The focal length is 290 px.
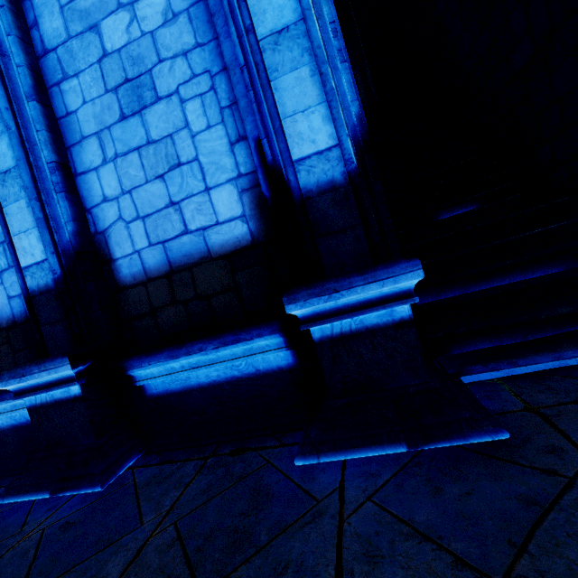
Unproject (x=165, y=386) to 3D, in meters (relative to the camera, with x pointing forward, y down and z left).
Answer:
(3.03, 1.03, 1.29)

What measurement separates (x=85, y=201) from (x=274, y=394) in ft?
9.76

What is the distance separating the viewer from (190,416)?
2.96 metres

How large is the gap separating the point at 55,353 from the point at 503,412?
13.5 ft

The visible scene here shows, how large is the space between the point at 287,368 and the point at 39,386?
2.45m

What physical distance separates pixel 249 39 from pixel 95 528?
3.82 meters

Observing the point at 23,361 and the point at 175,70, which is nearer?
the point at 175,70

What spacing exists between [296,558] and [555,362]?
2.43 meters

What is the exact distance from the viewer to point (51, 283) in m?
3.01

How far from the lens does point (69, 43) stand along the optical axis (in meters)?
3.11

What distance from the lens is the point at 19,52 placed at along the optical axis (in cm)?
303

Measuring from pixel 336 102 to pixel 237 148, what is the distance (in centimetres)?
106

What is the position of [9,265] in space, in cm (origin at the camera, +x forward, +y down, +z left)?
(358, -29, 346)

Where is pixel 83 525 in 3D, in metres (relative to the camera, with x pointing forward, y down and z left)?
(2.09, 1.71, 1.49)

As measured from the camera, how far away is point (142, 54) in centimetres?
296

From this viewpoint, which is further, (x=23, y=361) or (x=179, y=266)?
(x=23, y=361)

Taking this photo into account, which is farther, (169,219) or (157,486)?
(169,219)

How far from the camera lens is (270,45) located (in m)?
2.30

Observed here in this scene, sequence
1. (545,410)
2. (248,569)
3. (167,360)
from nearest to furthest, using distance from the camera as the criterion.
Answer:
(248,569) → (545,410) → (167,360)

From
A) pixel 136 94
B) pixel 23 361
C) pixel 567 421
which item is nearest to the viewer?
pixel 567 421

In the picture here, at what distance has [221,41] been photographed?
270cm

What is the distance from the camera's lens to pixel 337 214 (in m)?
2.31

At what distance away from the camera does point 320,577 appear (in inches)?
49.7
